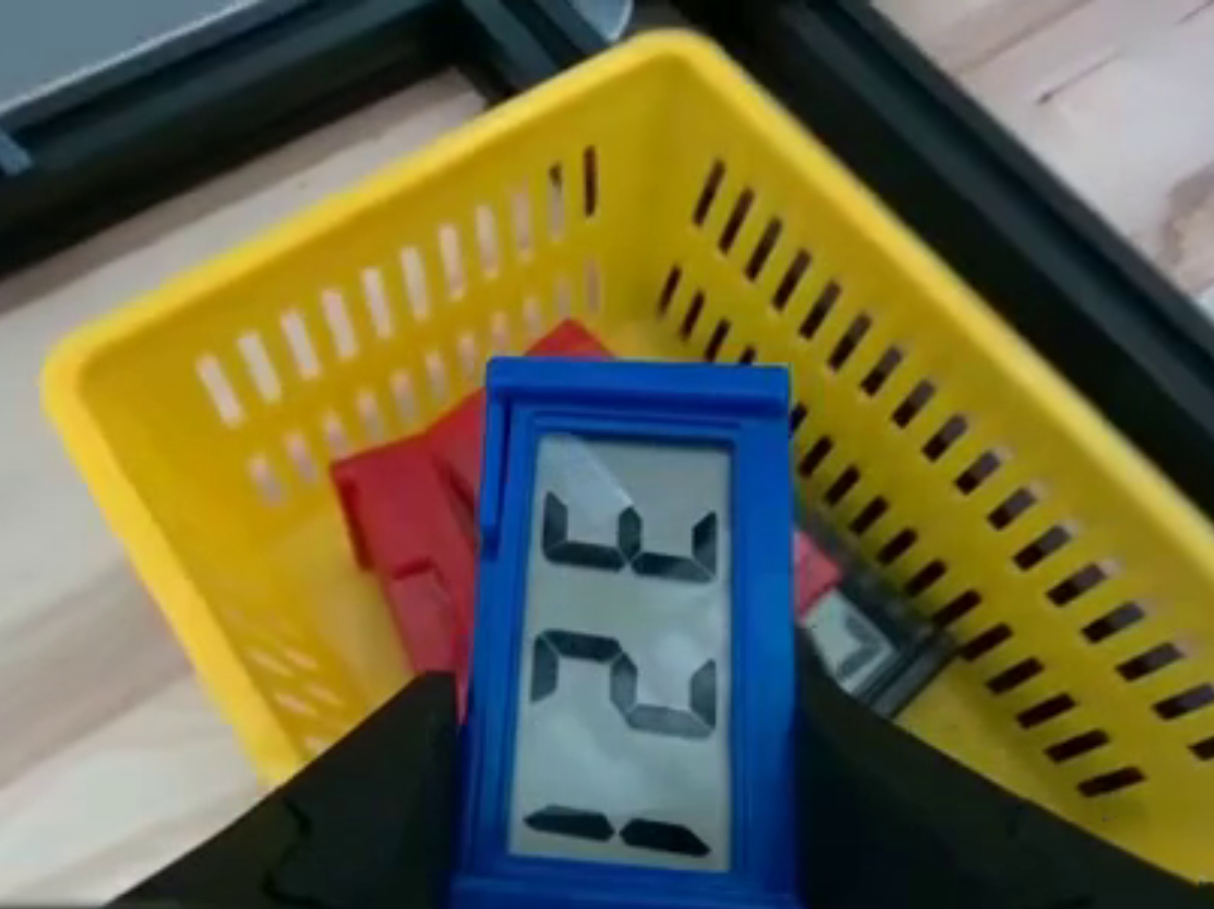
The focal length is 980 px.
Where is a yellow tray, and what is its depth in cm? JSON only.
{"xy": [632, 206], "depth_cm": 17.4}
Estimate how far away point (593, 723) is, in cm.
10.6
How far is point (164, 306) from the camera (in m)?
0.13
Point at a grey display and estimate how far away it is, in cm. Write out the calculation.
Pixel: (620, 783)
Edges: (619, 861), (626, 441)
Size in pixels = sqrt((626 - 619)^2 + (861 - 441)^2) = 420 px
Physical size: about 4.8 cm
Depth = focal length * physical size / size in pixels = 980 * 4.8 / 420 = 11.2 cm
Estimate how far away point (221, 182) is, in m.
0.21
